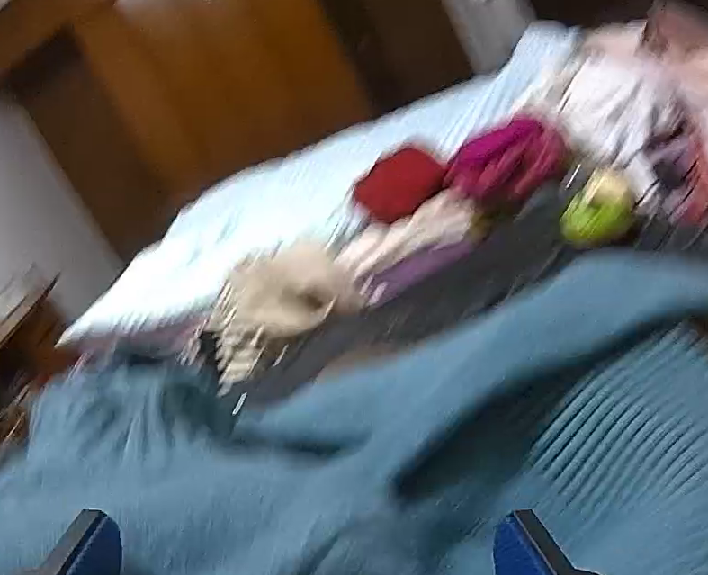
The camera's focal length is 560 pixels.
Say whether the spot at pixel (x=264, y=50) is located less than 6 meters from the camera that shot this. (Y/N)
Y
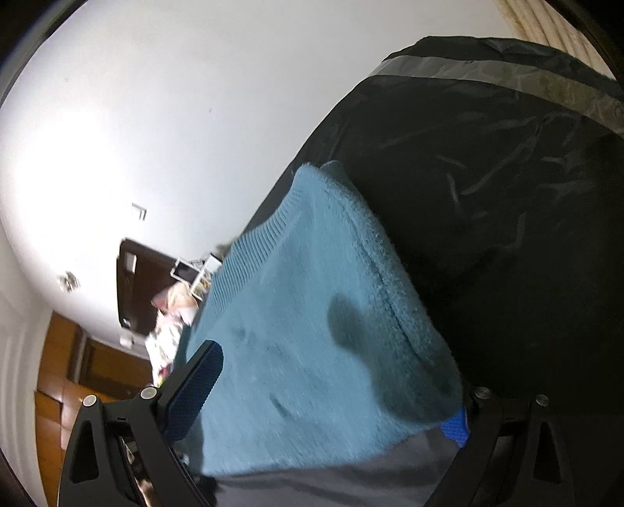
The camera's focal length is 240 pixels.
Say whether the spot at pixel (x=256, y=335) is located less than 0.3 meters from the camera that shot this. (Y/N)
Y
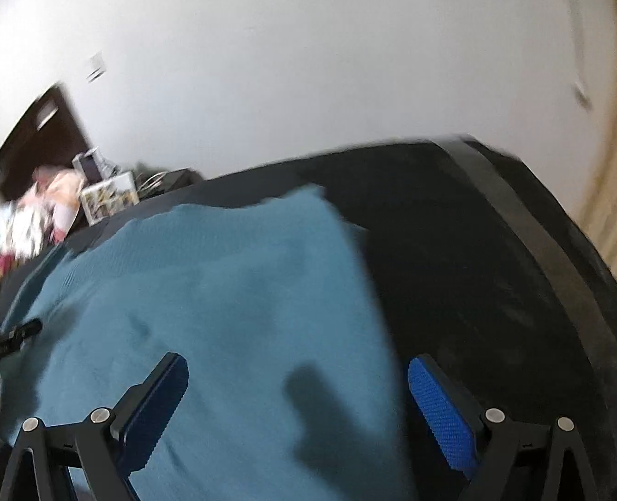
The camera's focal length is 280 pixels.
Say whether the spot at pixel (x=460, y=341) is located less than 0.09 meters from the camera that shot this. (Y/N)
N
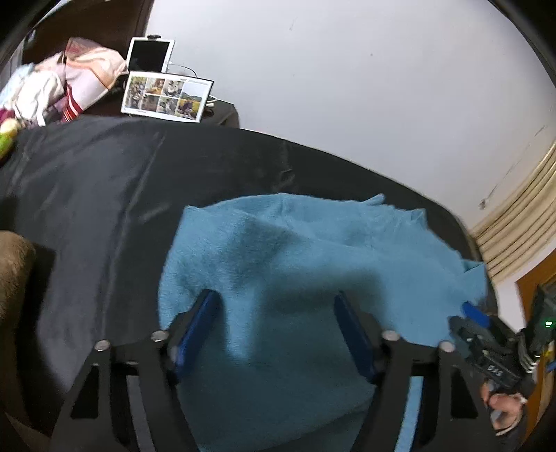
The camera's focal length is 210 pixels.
Say whether the spot at pixel (x=256, y=336) is located less than 0.2 meters from the camera that shot this. (Y/N)
Y
